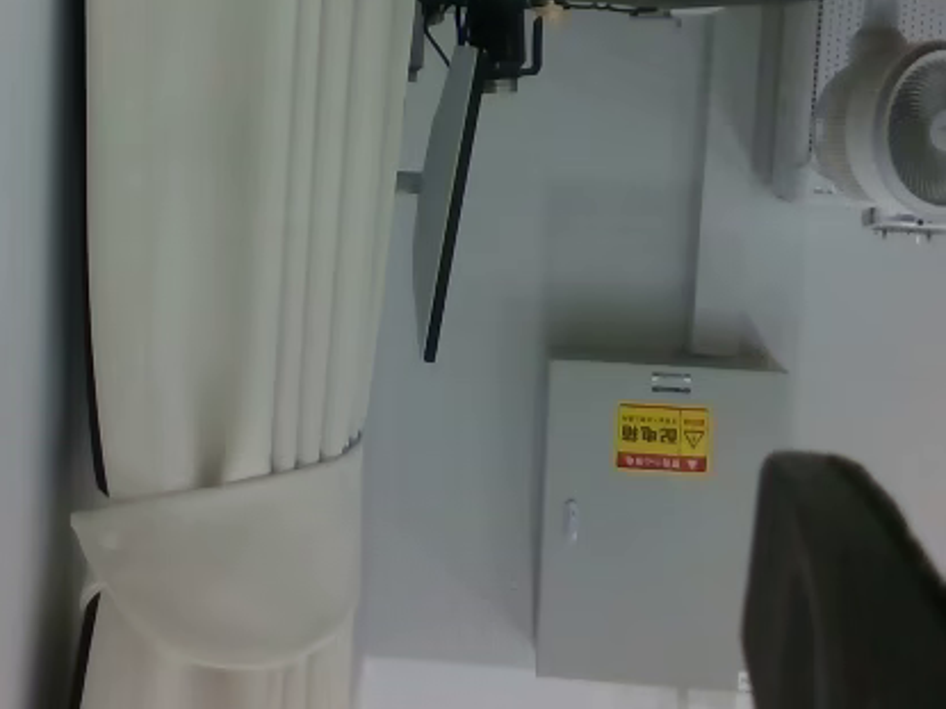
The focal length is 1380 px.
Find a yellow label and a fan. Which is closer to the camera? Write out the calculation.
Yellow label: at (664, 436), depth ~ 326.5 cm
Fan: at (910, 135), depth ~ 283.8 cm
Compare the depths: 283.8 < 326.5
Closer: fan
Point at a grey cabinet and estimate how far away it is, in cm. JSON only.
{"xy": [657, 516], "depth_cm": 328.0}
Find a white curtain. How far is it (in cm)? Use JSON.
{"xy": [242, 299], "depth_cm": 73.7}
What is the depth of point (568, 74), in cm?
327.7
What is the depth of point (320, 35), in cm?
75.6
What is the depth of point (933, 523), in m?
3.230
